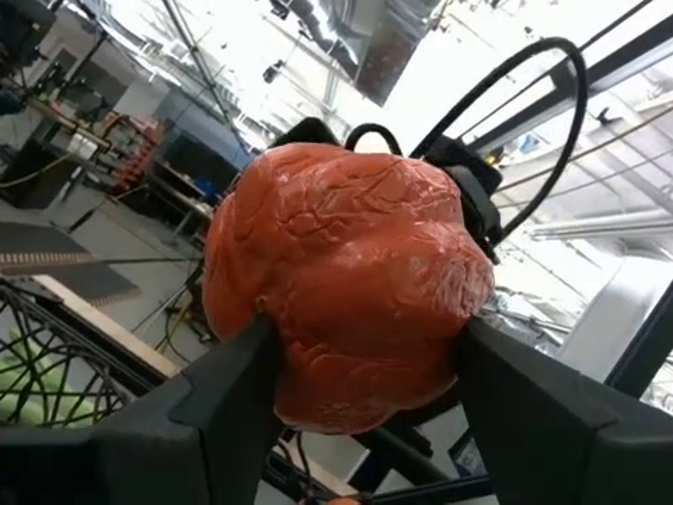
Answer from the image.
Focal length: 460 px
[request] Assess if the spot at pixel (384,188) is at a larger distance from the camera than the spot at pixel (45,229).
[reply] no
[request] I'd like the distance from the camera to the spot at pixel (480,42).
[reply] 3.05 metres
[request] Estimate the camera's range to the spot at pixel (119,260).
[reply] 3.79 metres
